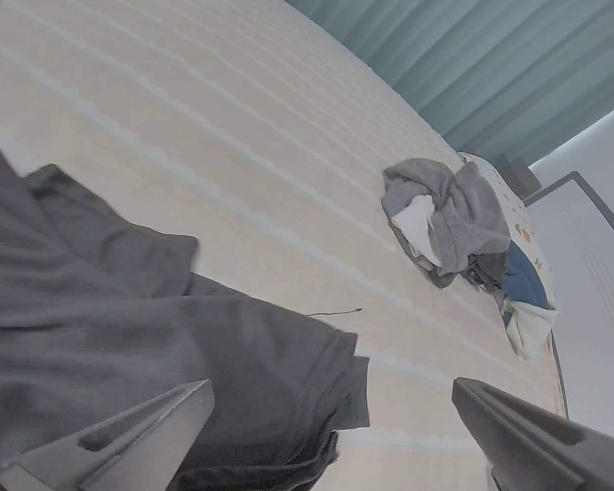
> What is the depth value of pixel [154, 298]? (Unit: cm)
14 centimeters
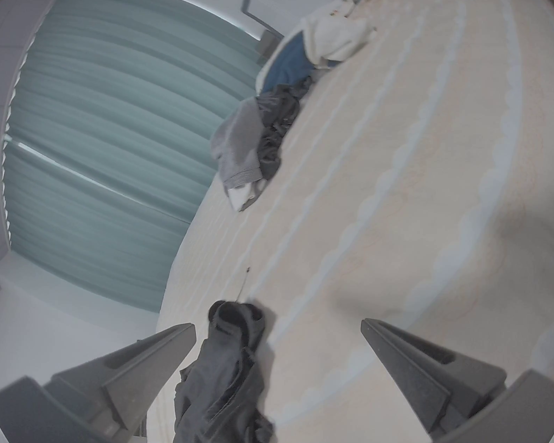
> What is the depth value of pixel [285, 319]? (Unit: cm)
17 centimeters
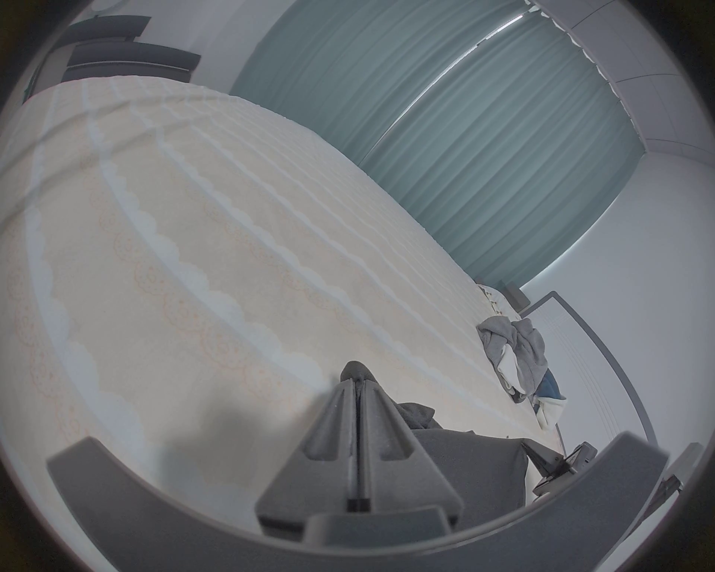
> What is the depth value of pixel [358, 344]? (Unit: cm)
15 centimeters
